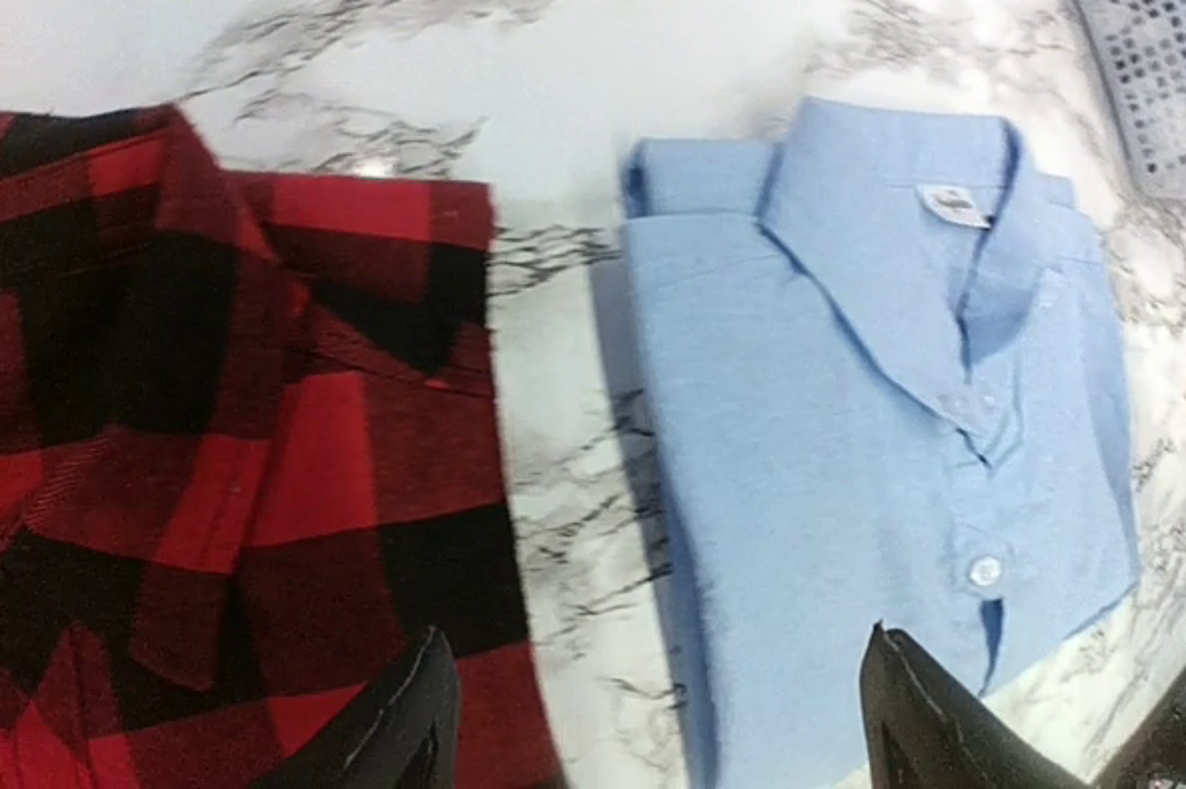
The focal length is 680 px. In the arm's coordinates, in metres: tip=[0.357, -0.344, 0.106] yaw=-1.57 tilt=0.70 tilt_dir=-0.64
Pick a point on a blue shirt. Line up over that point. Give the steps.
Blue shirt: at (888, 383)
Spot straight below the gripper: (525, 566)
Gap right in the picture ≈ 0.115 m
Gap up in the picture ≈ 0.045 m
Picture right, in the arm's axes = (cos(yaw), sin(yaw)) = (cos(-1.57), sin(-1.57)) = (0.001, -1.000)
Picture up, in the arm's axes = (-sin(yaw), cos(yaw)) = (1.000, 0.001)
Move = gap right · picture right + gap up · picture up = 0.115 · (0.001, -1.000) + 0.045 · (1.000, 0.001) = (0.045, -0.115) m
Target = tip + move = (0.357, -0.344) + (0.045, -0.115) = (0.402, -0.459) m
Length of the move = √(0.045² + (-0.115)²) = 0.123 m
Lined up to begin with (within 0.02 m)? 0.123 ≥ 0.02, so no
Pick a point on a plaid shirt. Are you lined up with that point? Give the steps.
Plaid shirt: at (251, 473)
Spot straight below the gripper: (525, 566)
Gap right in the picture ≈ -0.066 m
Gap up in the picture ≈ 0.025 m
Picture right, in the arm's axes = (cos(yaw), sin(yaw)) = (cos(-1.57), sin(-1.57)) = (0.001, -1.000)
Picture up, in the arm's axes = (-sin(yaw), cos(yaw)) = (1.000, 0.001)
Move = gap right · picture right + gap up · picture up = -0.066 · (0.001, -1.000) + 0.025 · (1.000, 0.001) = (0.025, 0.066) m
Target = tip + move = (0.357, -0.344) + (0.025, 0.066) = (0.382, -0.278) m
Length of the move = √(0.025² + 0.066²) = 0.071 m
Lined up (within 0.02 m)? 0.071 ≥ 0.02, so no
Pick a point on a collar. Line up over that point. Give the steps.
Collar: at (852, 237)
Spot straight below the gripper: (525, 566)
Gap right in the picture ≈ 0.099 m
Gap up in the picture ≈ 0.090 m
Picture right, in the arm's axes = (cos(yaw), sin(yaw)) = (cos(-1.57), sin(-1.57)) = (0.001, -1.000)
Picture up, in the arm's axes = (-sin(yaw), cos(yaw)) = (1.000, 0.001)
Move = gap right · picture right + gap up · picture up = 0.099 · (0.001, -1.000) + 0.090 · (1.000, 0.001) = (0.090, -0.099) m
Target = tip + move = (0.357, -0.344) + (0.090, -0.099) = (0.447, -0.443) m
Length of the move = √(0.090² + (-0.099)²) = 0.134 m
Lined up to begin with (within 0.02 m)? 0.134 ≥ 0.02, so no
